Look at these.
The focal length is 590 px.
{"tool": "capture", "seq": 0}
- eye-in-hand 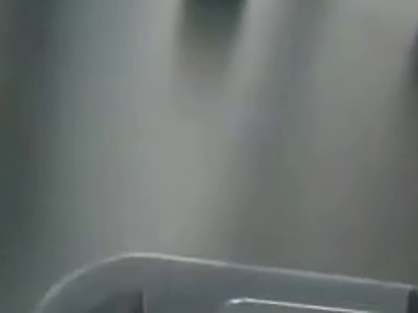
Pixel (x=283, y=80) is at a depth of 30.4 cm.
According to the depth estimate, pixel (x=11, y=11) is 30.0 cm from the camera.
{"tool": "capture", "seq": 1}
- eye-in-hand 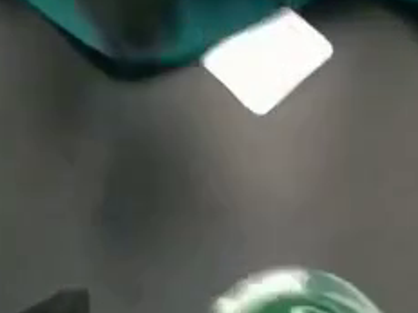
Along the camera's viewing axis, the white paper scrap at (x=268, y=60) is 28.2 cm out.
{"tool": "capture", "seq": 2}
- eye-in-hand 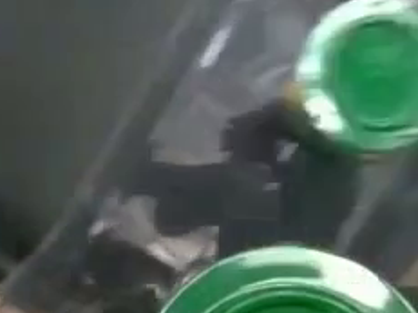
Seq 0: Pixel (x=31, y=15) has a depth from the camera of 30.1 cm.
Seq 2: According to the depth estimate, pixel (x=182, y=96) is 29.2 cm from the camera.
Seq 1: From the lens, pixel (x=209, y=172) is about 26.2 cm away.
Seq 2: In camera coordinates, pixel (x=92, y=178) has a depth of 29.5 cm.
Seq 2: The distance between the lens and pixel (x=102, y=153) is 29.4 cm.
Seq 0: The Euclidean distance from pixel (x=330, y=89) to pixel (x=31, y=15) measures 15.5 cm.
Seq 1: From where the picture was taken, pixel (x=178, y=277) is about 24.5 cm away.
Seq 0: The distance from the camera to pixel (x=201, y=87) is 29.1 cm.
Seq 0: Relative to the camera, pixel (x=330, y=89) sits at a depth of 30.7 cm.
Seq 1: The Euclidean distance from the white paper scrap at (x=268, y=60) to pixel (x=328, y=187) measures 6.8 cm.
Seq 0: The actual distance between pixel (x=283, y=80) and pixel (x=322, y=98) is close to 2.2 cm.
